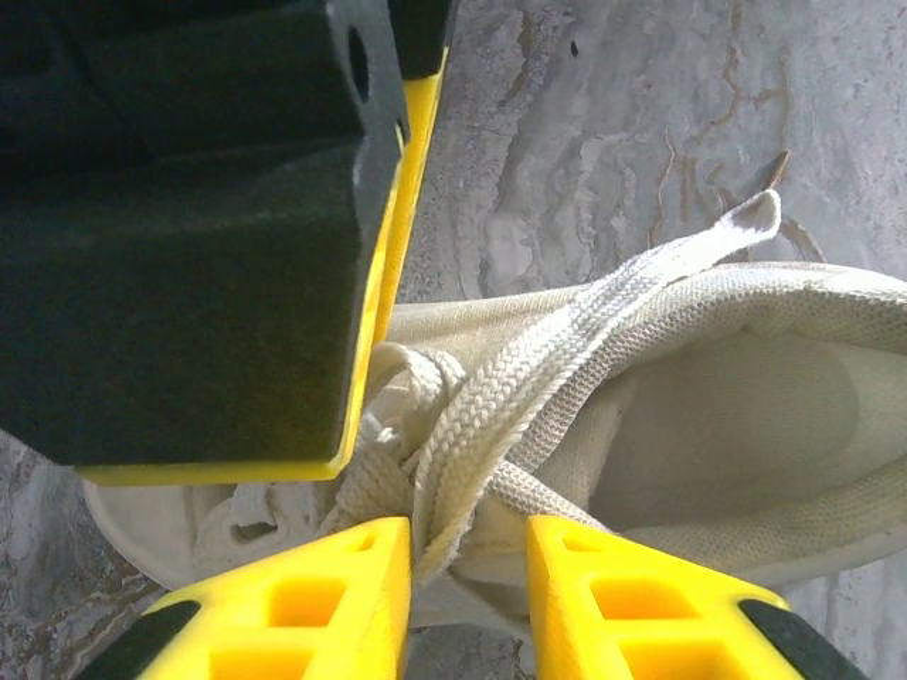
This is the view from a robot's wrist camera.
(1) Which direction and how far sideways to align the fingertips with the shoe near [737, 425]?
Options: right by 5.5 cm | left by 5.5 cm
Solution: right by 5.5 cm
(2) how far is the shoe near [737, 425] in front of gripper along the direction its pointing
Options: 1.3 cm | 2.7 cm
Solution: 2.7 cm
